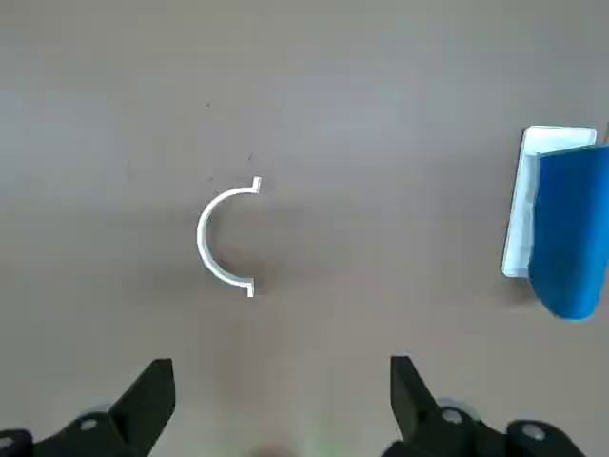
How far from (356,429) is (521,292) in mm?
379

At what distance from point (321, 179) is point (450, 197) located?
20.8 cm

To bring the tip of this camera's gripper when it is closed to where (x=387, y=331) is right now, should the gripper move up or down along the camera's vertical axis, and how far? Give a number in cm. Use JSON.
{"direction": "down", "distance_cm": 12.0}

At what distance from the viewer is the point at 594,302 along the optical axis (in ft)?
1.50

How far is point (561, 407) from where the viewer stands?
0.65 meters

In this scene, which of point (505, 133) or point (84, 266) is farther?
point (84, 266)

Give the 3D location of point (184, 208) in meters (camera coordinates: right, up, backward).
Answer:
(-0.197, 0.036, -0.596)

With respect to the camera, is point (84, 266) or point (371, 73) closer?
point (371, 73)

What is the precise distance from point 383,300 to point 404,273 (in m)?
0.06

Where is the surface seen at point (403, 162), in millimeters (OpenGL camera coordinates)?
(154, 106, -577)

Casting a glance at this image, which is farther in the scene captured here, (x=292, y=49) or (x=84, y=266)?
(x=84, y=266)

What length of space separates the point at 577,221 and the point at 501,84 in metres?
0.23

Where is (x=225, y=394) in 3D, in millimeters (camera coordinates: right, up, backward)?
(-145, -296, -660)

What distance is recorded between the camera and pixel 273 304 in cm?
62.5

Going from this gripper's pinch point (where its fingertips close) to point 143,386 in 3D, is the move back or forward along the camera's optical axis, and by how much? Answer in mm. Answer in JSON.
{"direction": "back", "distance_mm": 38}

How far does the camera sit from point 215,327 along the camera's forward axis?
63.5cm

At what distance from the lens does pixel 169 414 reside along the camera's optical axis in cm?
13.7

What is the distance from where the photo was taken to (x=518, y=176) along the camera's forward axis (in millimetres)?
572

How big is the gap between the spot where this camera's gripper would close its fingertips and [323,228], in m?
0.45

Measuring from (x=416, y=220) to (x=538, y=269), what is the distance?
19.3cm

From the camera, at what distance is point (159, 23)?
0.54 m

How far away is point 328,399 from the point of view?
0.66m

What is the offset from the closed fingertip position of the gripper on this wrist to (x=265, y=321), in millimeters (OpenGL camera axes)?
(-60, -102, -476)

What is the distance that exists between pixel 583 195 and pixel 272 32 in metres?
0.47

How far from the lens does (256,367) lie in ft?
2.13
